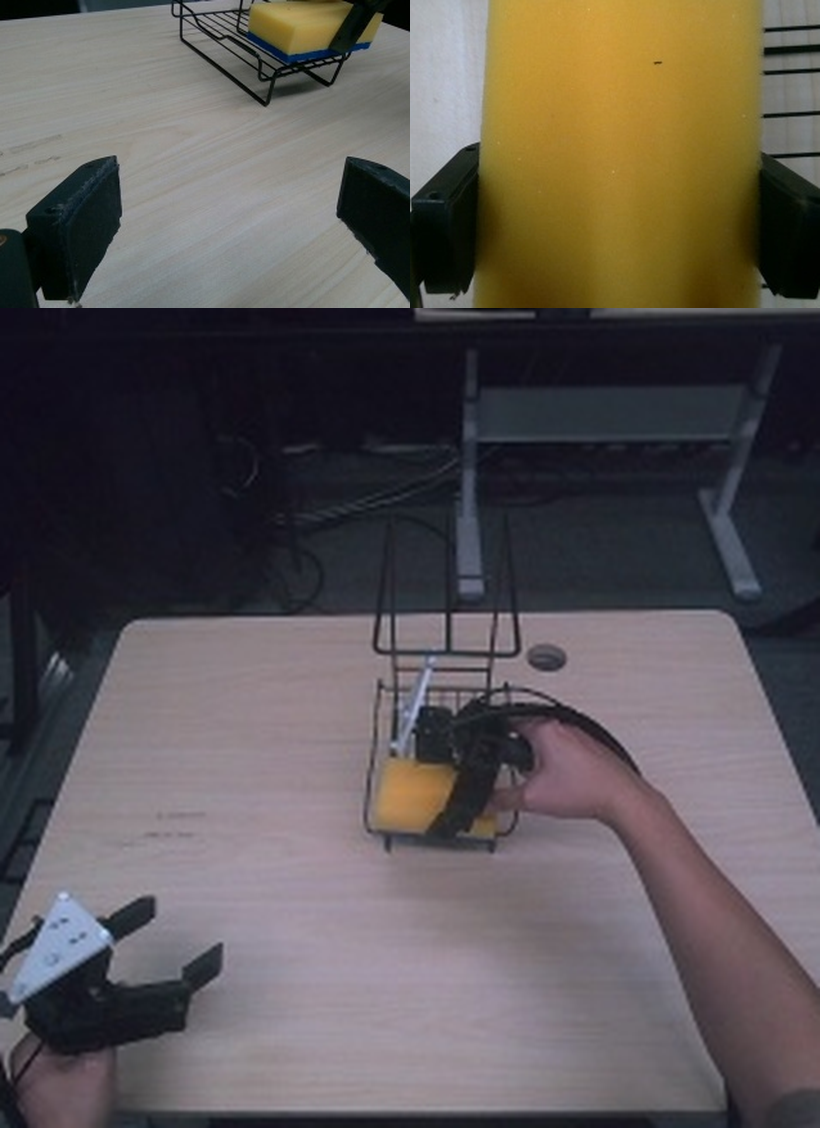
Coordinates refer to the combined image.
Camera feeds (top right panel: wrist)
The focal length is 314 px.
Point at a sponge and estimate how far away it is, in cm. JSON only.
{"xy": [620, 136], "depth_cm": 6.3}
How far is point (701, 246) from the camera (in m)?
0.064
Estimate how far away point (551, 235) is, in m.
0.064
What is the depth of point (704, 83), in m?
0.064
